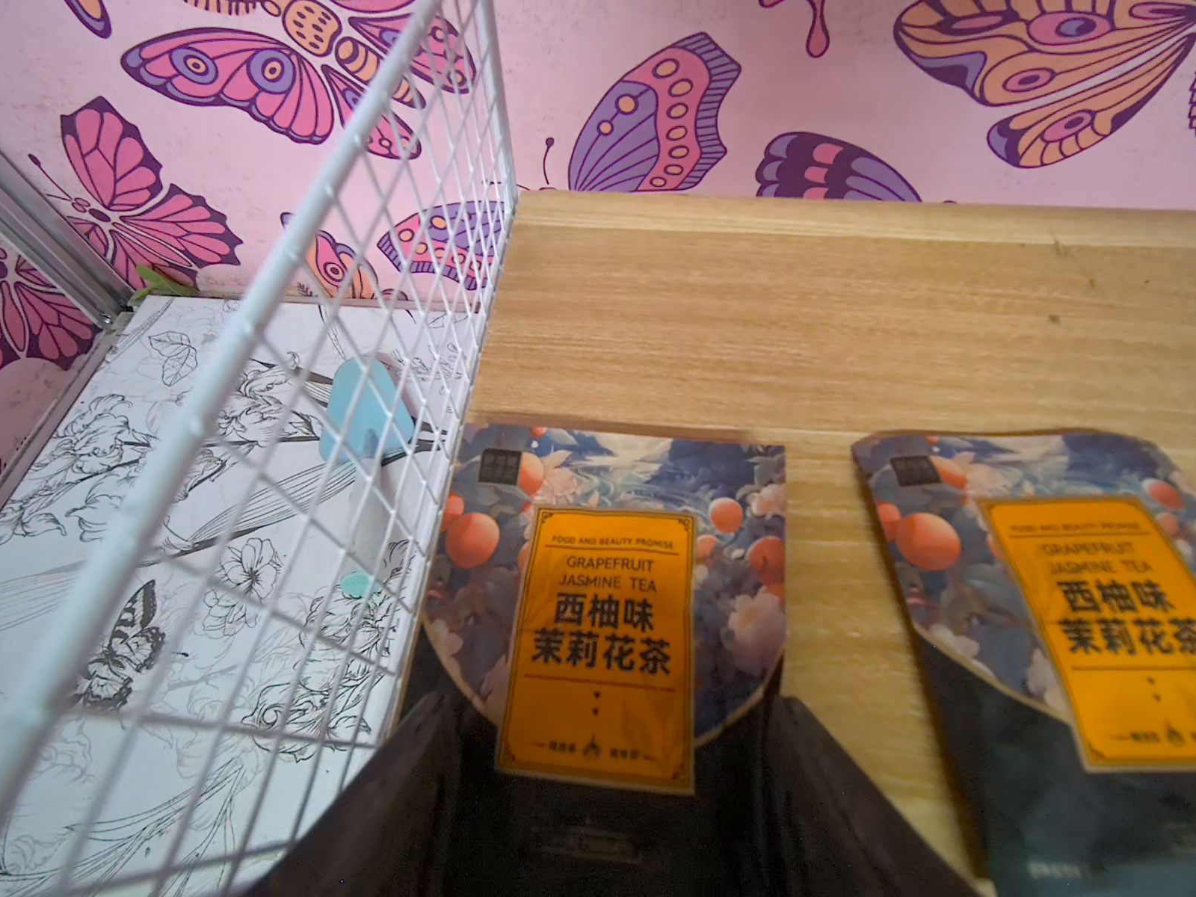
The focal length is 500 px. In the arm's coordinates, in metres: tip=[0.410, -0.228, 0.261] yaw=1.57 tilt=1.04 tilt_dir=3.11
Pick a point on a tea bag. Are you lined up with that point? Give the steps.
Tea bag: pixel (602, 590)
Going straight down, the gripper lands at: (614, 723)
Error right in the picture ≈ -0.002 m
Error up in the picture ≈ 0.022 m
Picture right, in the arm's axes = (cos(yaw), sin(yaw)) = (cos(1.57), sin(1.57)) = (0.001, 1.000)
Picture up, in the arm's axes = (-sin(yaw), cos(yaw)) = (-1.000, 0.001)
Move = error right × picture right + error up × picture up = -0.002 × (0.001, 1.000) + 0.022 × (-1.000, 0.001) = (-0.022, -0.002) m
Goal = tip + move = (0.410, -0.228) + (-0.022, -0.002) = (0.388, -0.230) m
Length of the move = √((-0.022)² + (-0.002)²) = 0.022 m
Lined up (within 0.02 m)? 0.022 ≥ 0.02, so no
